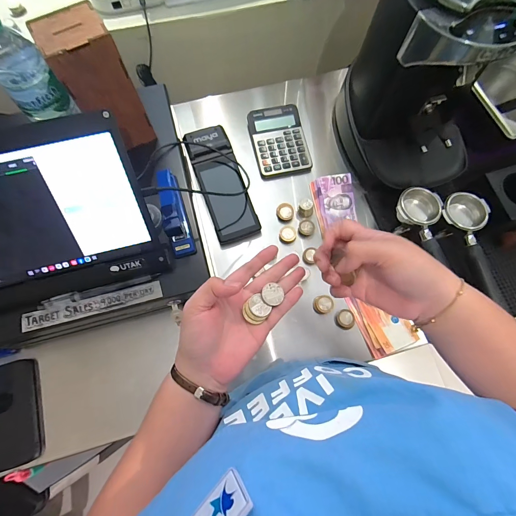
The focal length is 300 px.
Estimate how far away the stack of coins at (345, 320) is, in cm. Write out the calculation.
Edges: (345, 308), (345, 330)
True size ≈ 3.6 cm
Size in pixels = 330 - 308 = 22 px
Depth = focal length * true size / size in pixels = 300 * 3.6 / 22 = 49.1 cm
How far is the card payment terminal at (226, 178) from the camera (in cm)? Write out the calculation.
Edges: (201, 129), (242, 240)
True size ≈ 21.8 cm
Size in pixels = sqrt((242 - 201)^2 + (240 - 129)^2) = 118 px
Depth = focal length * true size / size in pixels = 300 * 21.8 / 118 = 55.4 cm
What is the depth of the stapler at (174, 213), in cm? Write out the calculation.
Edges: (160, 170), (184, 257)
True size ≈ 13.2 cm
Size in pixels = sqrt((184 - 160)^2 + (257 - 170)^2) = 90 px
Depth = focal length * true size / size in pixels = 300 * 13.2 / 90 = 44.0 cm
